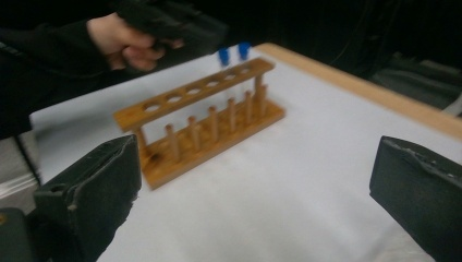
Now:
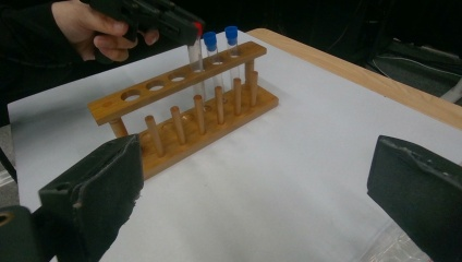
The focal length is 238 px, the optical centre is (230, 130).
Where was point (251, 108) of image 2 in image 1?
[260, 119]
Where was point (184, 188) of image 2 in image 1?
[199, 192]
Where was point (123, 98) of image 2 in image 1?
[144, 109]
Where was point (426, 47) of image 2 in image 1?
[427, 61]
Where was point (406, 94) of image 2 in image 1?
[407, 107]
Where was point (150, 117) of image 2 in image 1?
[169, 126]
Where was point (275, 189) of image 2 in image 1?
[284, 194]
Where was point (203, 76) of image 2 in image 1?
[217, 89]
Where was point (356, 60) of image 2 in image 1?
[359, 73]
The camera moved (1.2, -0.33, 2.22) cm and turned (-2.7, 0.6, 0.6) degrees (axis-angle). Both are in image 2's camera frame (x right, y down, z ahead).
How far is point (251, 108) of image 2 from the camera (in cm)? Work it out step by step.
Match in image 1: (260, 119)
Lens distortion: small
Corrected for the turn = (260, 119) rotated by (2.7, -0.6, -0.6) degrees = (257, 107)
Shift in x = 257 − 251 = 6 px, too small to triangulate
Depth by eye ≈ 35.1 cm
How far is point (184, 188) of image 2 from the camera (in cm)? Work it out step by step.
Match in image 1: (199, 192)
Lens distortion: small
Corrected for the turn = (199, 192) rotated by (2.7, -0.6, -0.6) degrees = (197, 181)
Shift in x = 197 − 184 = 13 px
Pixels from centre = 197 − 230 = -33 px
Depth = (focal length × move right − pixels from centre × move ahead) / shift = (238 × 1.2 − (-33) × 2.22) / 13 = (285.6 − (-73.26)) / 13 = 358.86 / 13 = 27.6 cm
